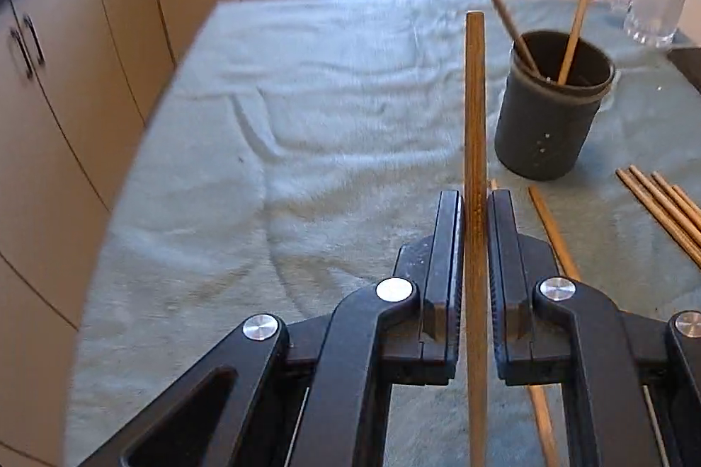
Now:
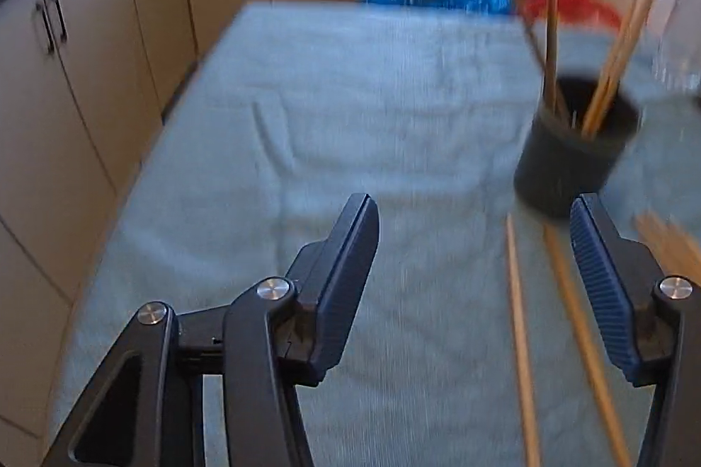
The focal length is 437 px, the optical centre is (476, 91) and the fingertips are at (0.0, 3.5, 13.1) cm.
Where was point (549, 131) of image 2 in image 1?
[523, 90]
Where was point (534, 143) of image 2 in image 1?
[511, 107]
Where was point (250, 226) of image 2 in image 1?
[238, 215]
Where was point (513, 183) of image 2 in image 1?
[494, 147]
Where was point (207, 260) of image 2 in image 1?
[199, 254]
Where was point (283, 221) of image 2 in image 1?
[269, 206]
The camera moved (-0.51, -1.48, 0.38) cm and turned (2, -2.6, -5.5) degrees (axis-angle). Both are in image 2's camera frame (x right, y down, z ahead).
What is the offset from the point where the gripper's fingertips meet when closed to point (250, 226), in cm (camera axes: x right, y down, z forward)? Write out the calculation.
In image 1: (238, 215)
Lens distortion: too large to triangulate
Depth ≈ 28.7 cm
Right of the camera ≈ -17.1 cm
Down from the camera ≈ 10.2 cm
From the fingertips = (right, down, depth) − fingertips = (-17.1, 10.2, 28.7) − (0.0, 3.5, 13.1) = (-17.1, 6.7, 15.6) cm
Would closing now pinch that exact spot? no
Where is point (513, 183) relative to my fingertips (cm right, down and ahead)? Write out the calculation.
In image 1: (494, 147)
Lens distortion: small
Without the rotation = (494, 147) rotated by (-2, 2.6, 5.5) degrees = (508, 165)
Disparity in y = 165 − 183 = -18 px
Pixels from centre = 165 − 91 = 74 px
Depth = (focal length × move down − pixels from centre × move ahead) ÷ disparity = (437 × (-1.48) − 74 × 0.38) ÷ (-18) = (-646.76 − 28.12) ÷ (-18) = -674.88 ÷ (-18) = 37.5 cm
Right of the camera ≈ 3.3 cm
Down from the camera ≈ 8.1 cm
From the fingertips = (right, down, depth) − fingertips = (3.3, 8.1, 37.5) − (0.0, 3.5, 13.1) = (3.3, 4.6, 24.4) cm
Would closing now pinch that exact spot? no
